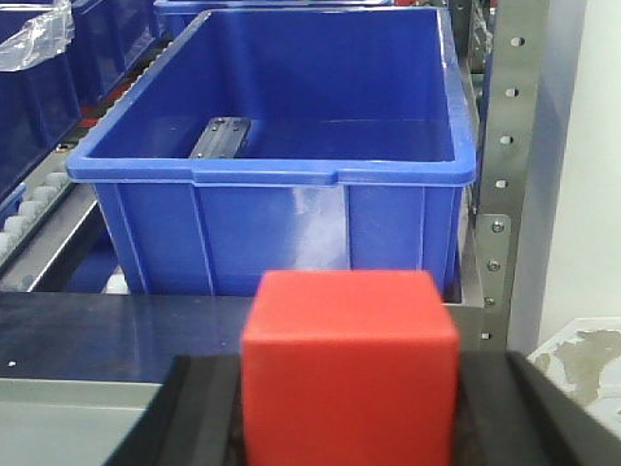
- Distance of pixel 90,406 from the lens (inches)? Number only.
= 18.5
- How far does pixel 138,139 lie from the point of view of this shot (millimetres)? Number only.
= 651
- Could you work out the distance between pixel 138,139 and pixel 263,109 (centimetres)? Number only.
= 34.0
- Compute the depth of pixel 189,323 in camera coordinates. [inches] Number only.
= 22.2
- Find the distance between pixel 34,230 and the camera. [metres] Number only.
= 0.799
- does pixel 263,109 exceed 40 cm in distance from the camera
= Yes
